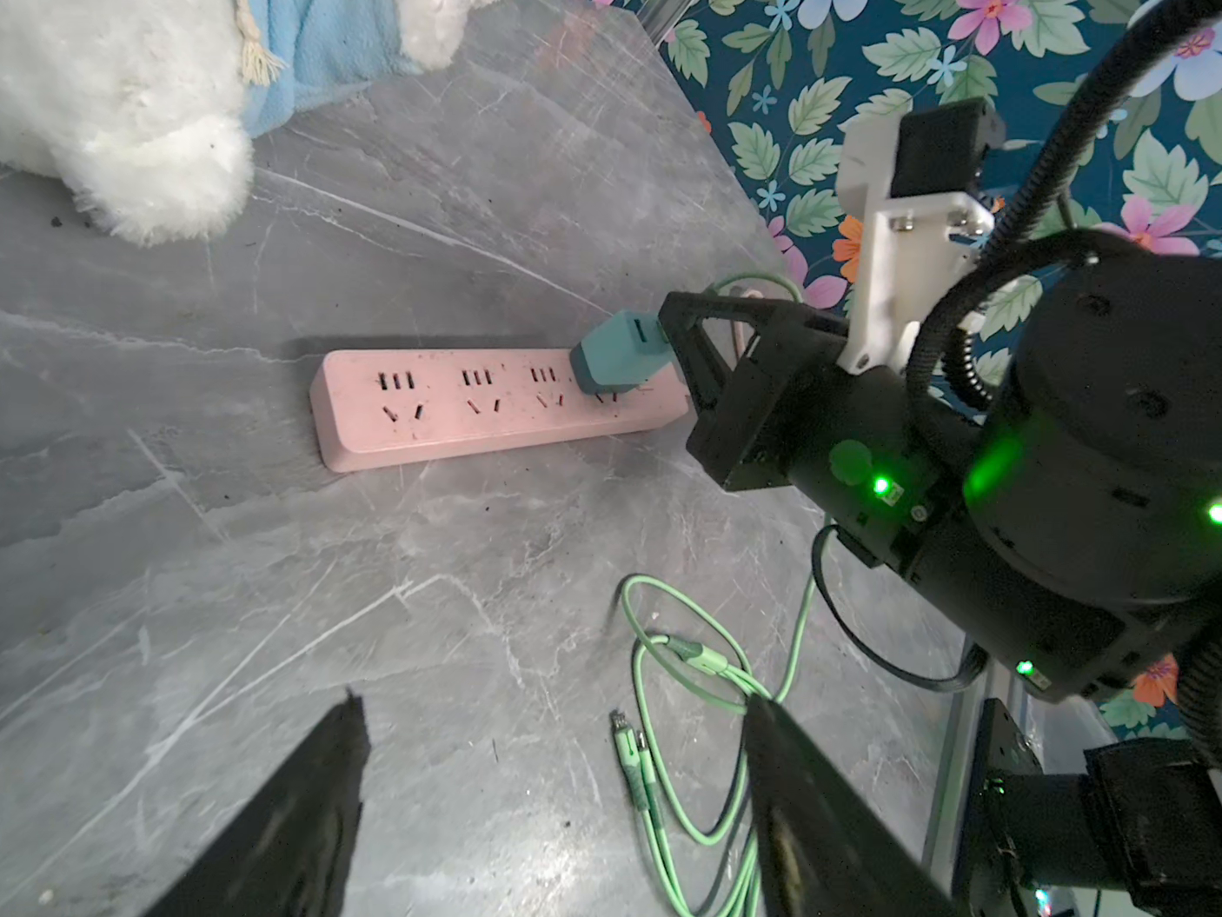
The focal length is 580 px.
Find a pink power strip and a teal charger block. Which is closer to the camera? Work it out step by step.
Pink power strip: pixel (400, 405), depth ≈ 25.3 cm
Teal charger block: pixel (620, 355), depth ≈ 30.5 cm
Comparison: 25.3 < 30.5
Answer: pink power strip
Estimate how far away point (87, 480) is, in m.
0.199
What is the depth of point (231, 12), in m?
0.216
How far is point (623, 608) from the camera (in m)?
0.318
